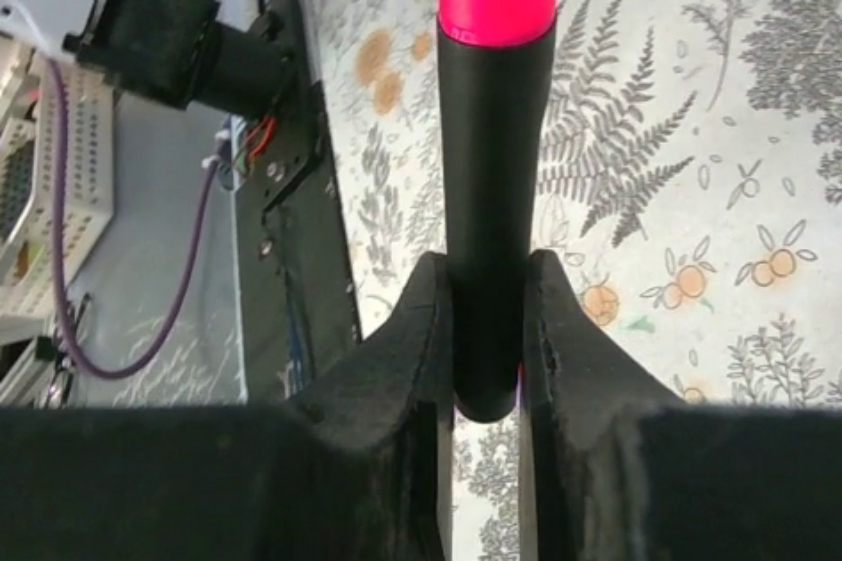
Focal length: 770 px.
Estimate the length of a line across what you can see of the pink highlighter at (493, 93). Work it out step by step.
True size ≈ 1.5 cm
Endpoints: (440, 92), (547, 94)
Apparent size = sqrt((547 - 440)^2 + (94 - 92)^2) = 107 px
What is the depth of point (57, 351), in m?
0.800
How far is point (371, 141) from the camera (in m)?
0.488
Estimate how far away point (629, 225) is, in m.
0.321
